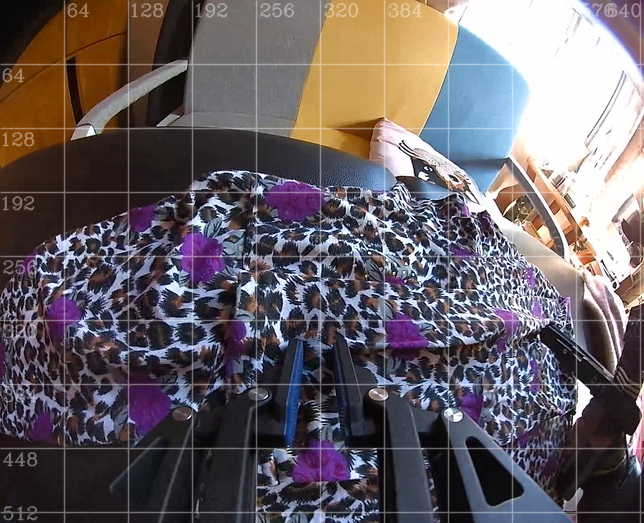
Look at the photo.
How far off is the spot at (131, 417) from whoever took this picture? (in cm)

7.1

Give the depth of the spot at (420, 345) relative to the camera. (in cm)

11.8

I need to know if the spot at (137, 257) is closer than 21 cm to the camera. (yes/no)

yes

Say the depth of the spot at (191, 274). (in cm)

11.0

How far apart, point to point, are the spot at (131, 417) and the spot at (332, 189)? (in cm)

17.3

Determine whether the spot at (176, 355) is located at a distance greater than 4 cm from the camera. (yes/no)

yes

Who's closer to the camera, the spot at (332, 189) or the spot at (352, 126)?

spot at (332, 189)

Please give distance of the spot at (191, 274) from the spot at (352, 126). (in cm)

64.2

